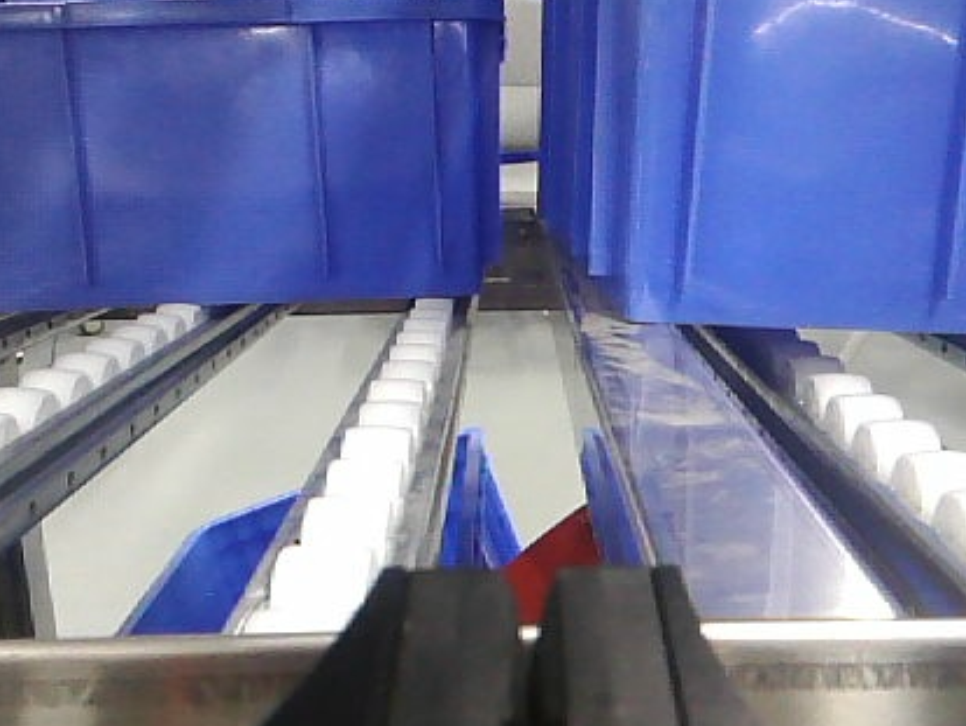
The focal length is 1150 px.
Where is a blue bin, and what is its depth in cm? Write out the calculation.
Location: (218, 150)
Edge pixels: (183, 0), (192, 299)
Size in pixels = sqrt((192 - 183)**2 + (299 - 0)**2) = 299 px
True size ~ 16.5 cm
Depth = focal length * true size / size in pixels = 1150 * 16.5 / 299 = 63.5 cm
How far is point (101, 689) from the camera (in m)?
0.163
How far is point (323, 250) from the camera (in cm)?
65.7
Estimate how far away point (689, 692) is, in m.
0.087
